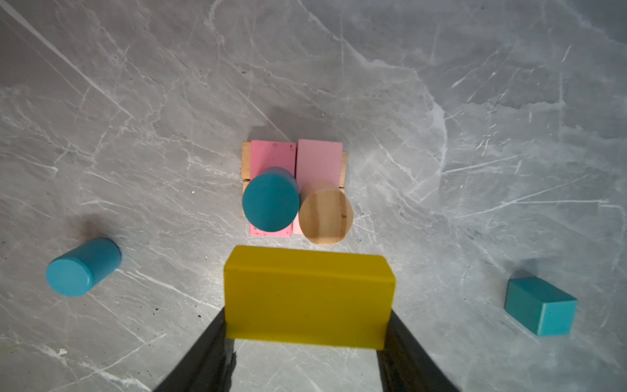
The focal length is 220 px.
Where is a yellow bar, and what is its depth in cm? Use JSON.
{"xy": [310, 297], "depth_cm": 7.7}
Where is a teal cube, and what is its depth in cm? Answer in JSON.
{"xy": [543, 308], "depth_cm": 17.6}
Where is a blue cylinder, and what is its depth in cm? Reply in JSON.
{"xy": [77, 271], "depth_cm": 14.9}
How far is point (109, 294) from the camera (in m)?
0.185
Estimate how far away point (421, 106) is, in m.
0.169
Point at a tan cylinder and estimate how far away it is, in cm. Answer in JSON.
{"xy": [325, 214], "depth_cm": 11.8}
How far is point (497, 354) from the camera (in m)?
0.220
